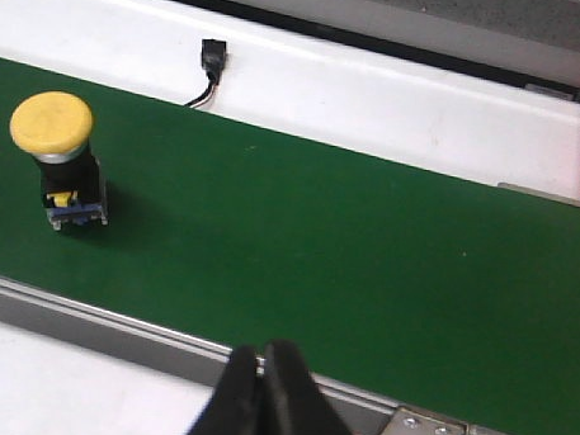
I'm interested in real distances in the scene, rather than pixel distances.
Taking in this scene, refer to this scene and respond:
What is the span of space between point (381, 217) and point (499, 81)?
0.783 feet

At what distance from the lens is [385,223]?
0.365 metres

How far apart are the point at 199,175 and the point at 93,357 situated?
0.128m

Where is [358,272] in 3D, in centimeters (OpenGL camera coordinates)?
(3.8, -3.0, -34.6)

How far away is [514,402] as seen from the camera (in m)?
0.314

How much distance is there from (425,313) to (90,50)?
35.7 cm

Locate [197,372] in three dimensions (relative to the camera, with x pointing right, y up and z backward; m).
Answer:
(-0.053, -0.089, -0.355)

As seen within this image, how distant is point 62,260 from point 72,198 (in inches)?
1.59

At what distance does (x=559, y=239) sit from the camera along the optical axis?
1.211 ft

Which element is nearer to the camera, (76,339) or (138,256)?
(138,256)

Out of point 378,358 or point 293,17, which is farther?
point 293,17

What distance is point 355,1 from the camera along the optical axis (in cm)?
51.1

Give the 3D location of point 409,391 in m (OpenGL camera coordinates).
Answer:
(0.059, -0.086, -0.312)

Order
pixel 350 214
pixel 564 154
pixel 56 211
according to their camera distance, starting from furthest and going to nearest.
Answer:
pixel 564 154 > pixel 350 214 > pixel 56 211

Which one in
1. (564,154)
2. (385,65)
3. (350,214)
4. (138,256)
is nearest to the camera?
(138,256)

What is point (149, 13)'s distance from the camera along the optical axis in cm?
55.1

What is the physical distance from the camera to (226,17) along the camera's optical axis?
0.555 metres

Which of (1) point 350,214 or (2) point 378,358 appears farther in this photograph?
(1) point 350,214

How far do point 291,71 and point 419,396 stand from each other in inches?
12.00

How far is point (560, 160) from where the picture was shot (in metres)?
0.493

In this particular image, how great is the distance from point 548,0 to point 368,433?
324 millimetres

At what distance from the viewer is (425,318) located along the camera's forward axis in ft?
1.097

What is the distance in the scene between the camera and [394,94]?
1.701 feet
